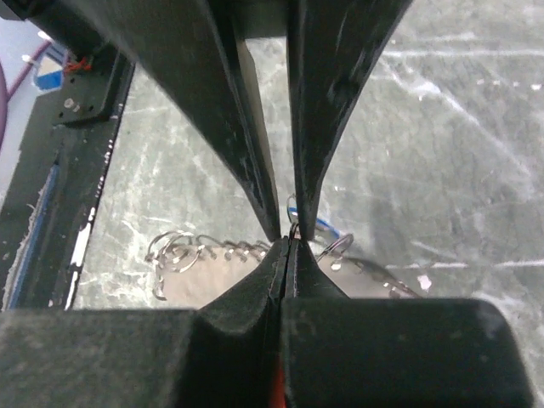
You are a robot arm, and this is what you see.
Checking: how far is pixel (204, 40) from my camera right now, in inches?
3
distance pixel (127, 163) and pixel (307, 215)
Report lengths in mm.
236
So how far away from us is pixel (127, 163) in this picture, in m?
0.32
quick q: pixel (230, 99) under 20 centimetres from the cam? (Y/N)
Y
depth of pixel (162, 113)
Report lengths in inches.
13
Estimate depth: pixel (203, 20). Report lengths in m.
0.07
